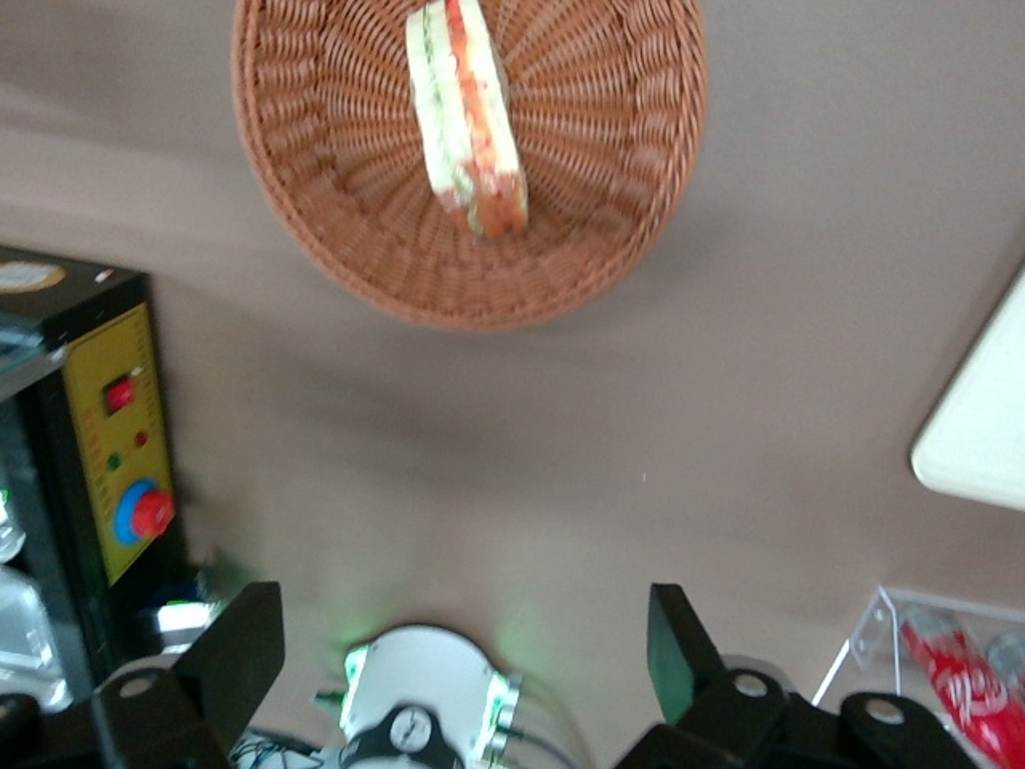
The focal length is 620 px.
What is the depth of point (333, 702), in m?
0.71
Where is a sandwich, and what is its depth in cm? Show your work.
Location: (474, 175)
Opposite edges: (419, 127), (504, 110)
Apparent size = √((504 − 419)² + (127 − 110)²) = 87 px
Real size ≈ 4.8 cm
Depth = focal length × real size ÷ apparent size = 620 × 4.8 ÷ 87 = 34.2 cm
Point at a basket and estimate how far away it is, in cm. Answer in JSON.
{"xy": [606, 72], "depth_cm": 40.5}
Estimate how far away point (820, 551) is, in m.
0.58
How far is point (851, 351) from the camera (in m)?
0.48
